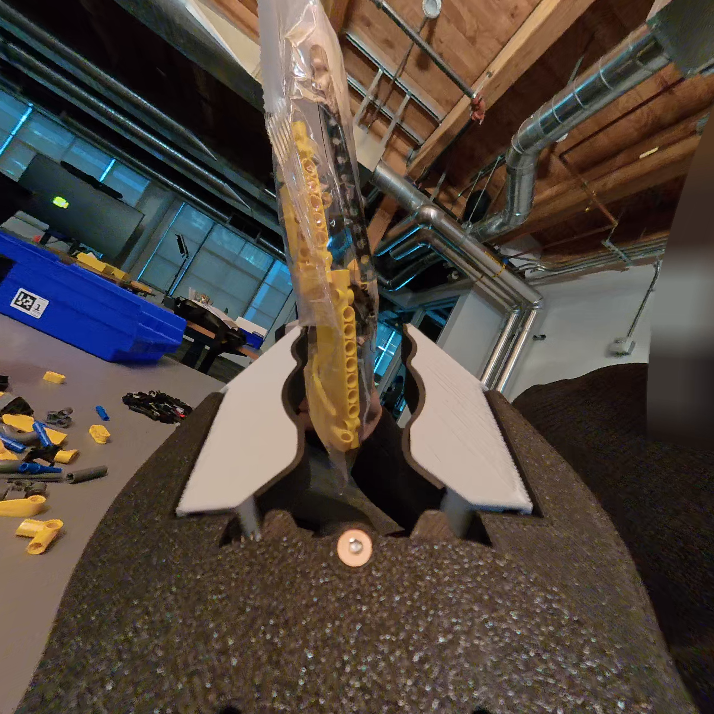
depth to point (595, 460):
10.0 inches
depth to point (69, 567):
5.8 inches
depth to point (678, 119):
79.4 inches
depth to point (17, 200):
64.5 inches
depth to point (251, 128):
148.6 inches
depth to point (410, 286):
195.4 inches
